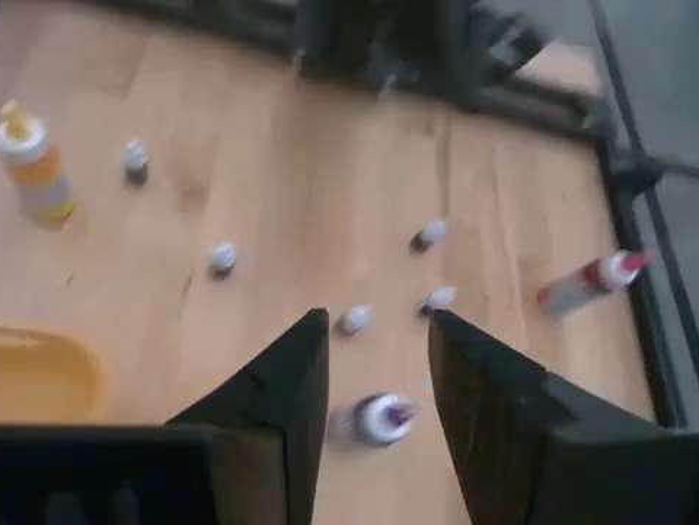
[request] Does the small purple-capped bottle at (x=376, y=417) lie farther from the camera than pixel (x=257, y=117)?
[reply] no
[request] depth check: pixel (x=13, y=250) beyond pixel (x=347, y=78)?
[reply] no
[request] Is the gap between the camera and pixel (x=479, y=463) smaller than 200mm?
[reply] yes
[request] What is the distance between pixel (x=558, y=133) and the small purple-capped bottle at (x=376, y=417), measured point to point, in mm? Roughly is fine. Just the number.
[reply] 502
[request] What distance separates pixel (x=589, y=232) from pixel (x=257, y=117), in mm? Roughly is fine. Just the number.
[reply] 412
